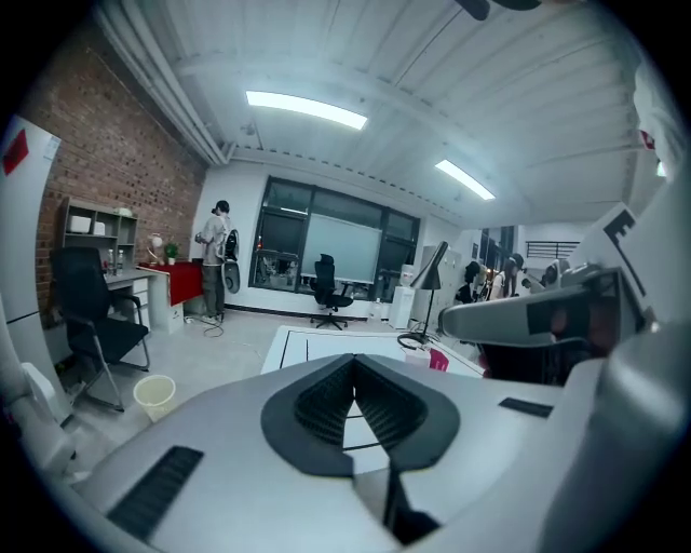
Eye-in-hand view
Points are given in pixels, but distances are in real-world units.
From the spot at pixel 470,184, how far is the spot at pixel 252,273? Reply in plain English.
approx 378 centimeters
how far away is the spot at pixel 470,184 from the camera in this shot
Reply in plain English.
Estimated at 174 centimeters.
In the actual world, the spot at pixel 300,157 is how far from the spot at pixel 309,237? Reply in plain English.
Somewhere around 149 centimeters.
